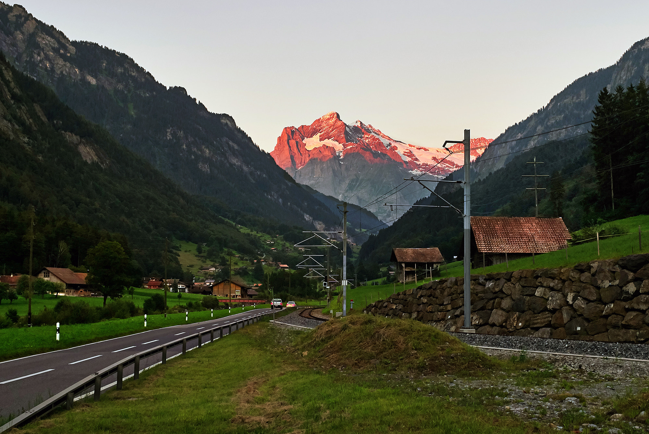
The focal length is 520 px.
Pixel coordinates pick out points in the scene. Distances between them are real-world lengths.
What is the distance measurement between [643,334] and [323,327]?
12.6 meters

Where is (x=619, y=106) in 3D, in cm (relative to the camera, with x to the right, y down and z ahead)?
(3974, -1479, 6969)

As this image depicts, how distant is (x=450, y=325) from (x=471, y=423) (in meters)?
26.4

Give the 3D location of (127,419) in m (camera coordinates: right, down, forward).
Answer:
(-3.83, 3.94, 10.09)

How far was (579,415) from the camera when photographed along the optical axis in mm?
8758

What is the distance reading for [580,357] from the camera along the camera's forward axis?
16.9 m

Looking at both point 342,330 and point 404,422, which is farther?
point 342,330

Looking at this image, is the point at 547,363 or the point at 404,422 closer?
the point at 404,422

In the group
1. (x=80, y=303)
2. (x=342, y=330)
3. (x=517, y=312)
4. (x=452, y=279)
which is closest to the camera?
(x=342, y=330)

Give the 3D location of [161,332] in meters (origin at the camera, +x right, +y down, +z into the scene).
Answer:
(-12.13, 8.58, 38.59)

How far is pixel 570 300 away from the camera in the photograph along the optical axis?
79.2 feet

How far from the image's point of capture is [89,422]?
9773 mm

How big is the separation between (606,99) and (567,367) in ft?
235

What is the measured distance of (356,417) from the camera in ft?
31.3

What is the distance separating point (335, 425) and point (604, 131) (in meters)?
71.5

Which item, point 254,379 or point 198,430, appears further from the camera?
point 254,379

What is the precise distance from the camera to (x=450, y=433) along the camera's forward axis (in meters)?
8.09

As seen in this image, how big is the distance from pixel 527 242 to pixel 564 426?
1990 inches

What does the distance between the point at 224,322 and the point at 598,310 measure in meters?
38.4

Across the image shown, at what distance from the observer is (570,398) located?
10.3 metres

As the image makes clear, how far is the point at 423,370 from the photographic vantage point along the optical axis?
15.0 m

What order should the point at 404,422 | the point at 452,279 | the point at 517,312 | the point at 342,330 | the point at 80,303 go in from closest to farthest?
1. the point at 404,422
2. the point at 342,330
3. the point at 517,312
4. the point at 452,279
5. the point at 80,303

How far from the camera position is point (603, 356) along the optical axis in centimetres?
1691
